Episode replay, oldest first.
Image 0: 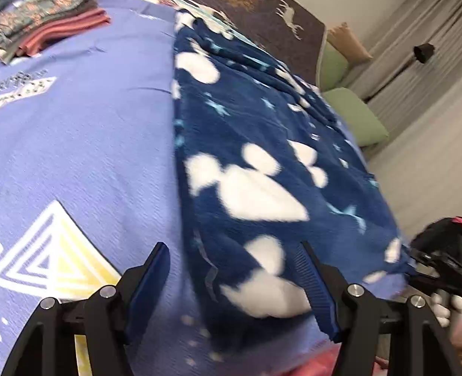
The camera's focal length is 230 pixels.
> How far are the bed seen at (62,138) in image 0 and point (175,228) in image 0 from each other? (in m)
approximately 0.095 meters
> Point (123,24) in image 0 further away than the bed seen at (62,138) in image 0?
yep
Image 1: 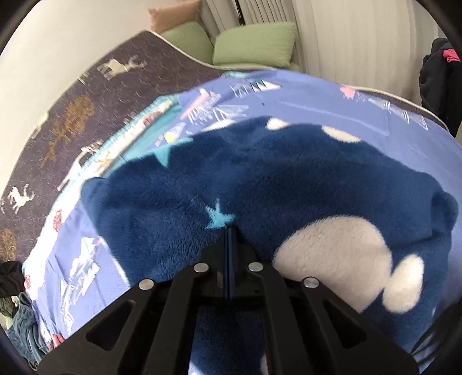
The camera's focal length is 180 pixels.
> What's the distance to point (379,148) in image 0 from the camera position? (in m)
approximately 1.256 meters
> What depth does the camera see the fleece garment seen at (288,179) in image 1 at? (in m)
approximately 0.109 meters
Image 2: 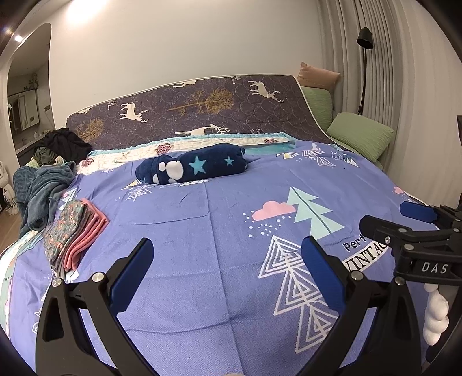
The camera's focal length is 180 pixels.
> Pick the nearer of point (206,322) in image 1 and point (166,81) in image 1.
point (206,322) in image 1
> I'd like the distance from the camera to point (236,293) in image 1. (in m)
approximately 0.065 meters
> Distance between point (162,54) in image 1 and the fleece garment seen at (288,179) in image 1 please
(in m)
approximately 1.057 meters
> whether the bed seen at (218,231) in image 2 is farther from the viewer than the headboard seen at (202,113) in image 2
nope
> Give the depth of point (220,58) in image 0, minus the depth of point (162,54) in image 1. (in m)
-0.425 meters
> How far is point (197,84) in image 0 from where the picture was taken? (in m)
approximately 0.211 meters
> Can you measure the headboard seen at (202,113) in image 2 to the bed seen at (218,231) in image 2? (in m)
approximately 0.953 meters
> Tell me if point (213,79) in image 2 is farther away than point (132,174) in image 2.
yep
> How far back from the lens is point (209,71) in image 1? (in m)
approximately 0.763 meters
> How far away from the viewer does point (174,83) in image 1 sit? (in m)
approximately 0.723 meters
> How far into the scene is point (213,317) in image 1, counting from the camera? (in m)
approximately 0.073 meters
